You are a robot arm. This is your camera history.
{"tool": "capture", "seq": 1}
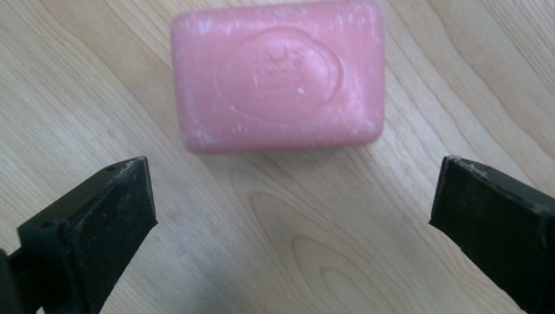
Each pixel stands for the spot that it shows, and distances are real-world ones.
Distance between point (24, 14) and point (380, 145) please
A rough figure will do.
173 millimetres

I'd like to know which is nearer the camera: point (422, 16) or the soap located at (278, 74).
the soap located at (278, 74)

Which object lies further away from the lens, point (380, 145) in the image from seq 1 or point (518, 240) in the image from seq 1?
point (380, 145) in the image from seq 1

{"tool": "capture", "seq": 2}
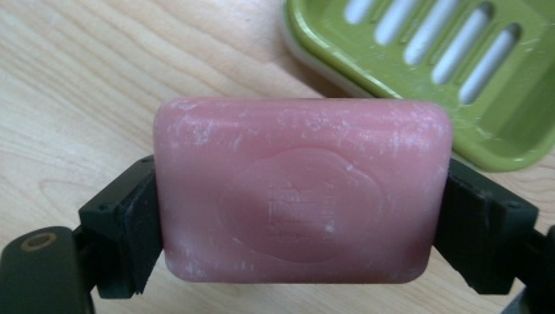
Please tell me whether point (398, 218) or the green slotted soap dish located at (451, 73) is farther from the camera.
the green slotted soap dish located at (451, 73)

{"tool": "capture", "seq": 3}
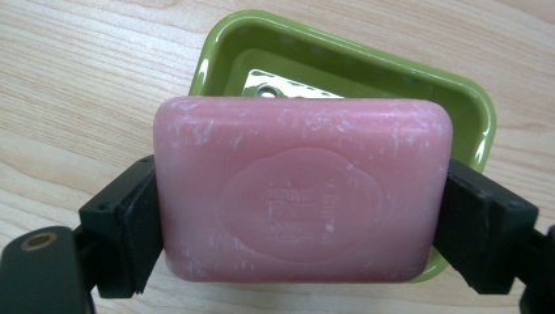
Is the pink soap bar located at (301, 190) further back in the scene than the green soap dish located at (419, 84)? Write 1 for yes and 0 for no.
0

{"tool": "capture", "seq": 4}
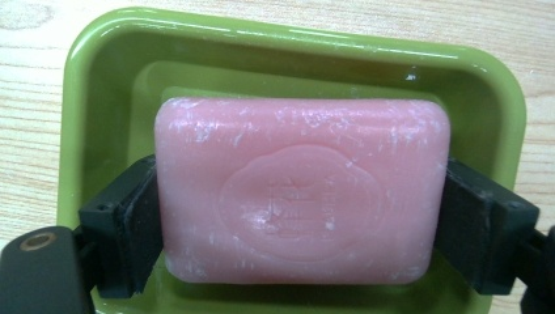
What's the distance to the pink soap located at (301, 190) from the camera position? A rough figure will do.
69 millimetres

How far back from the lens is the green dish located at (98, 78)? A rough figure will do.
81 millimetres

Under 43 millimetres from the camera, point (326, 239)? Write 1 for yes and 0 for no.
0

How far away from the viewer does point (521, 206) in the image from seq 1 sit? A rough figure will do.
61 millimetres

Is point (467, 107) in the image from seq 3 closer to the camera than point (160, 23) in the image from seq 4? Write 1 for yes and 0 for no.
0

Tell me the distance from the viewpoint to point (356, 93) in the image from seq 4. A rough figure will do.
103 millimetres

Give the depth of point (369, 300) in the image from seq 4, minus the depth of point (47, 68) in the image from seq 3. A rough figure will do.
-50 millimetres

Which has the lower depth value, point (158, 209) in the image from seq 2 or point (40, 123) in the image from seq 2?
point (158, 209) in the image from seq 2

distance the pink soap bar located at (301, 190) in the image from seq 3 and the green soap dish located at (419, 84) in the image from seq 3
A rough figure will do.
91 millimetres

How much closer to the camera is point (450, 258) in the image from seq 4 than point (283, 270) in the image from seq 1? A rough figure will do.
59 millimetres

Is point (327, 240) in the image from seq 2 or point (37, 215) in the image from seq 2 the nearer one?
point (327, 240) in the image from seq 2

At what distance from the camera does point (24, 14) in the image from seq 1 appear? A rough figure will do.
129 millimetres

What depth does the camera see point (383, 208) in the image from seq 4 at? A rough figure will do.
71 millimetres

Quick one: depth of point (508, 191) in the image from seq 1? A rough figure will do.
64 millimetres

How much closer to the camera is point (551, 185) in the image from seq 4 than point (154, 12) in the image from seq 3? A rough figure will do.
30 millimetres

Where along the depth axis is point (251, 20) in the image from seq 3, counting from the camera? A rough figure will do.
113 millimetres

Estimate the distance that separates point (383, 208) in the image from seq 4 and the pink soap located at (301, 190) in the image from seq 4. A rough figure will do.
22 millimetres

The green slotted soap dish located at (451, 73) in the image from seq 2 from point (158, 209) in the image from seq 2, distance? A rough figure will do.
144 millimetres

